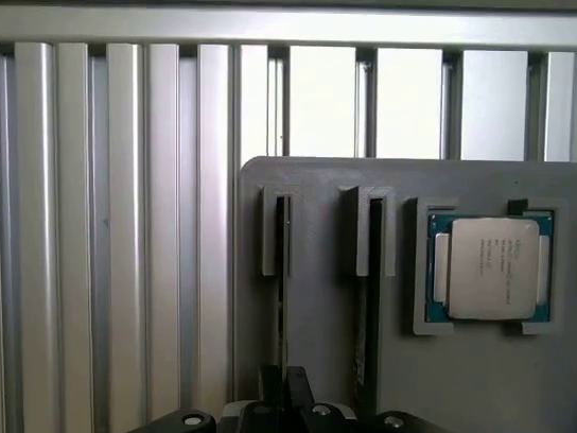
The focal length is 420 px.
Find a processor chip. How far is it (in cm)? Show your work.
Location: (494, 249)
Endpoints: (491, 320), (495, 218)
Size in pixels = √((495 - 491)² + (320 - 218)²) = 102 px
Physical size ≈ 4.2 cm
Distance = focal length × physical size / size in pixels = 420 × 4.2 / 102 = 17.3 cm
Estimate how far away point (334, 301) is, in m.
0.184
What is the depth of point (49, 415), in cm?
18.9
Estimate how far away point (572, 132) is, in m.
0.193
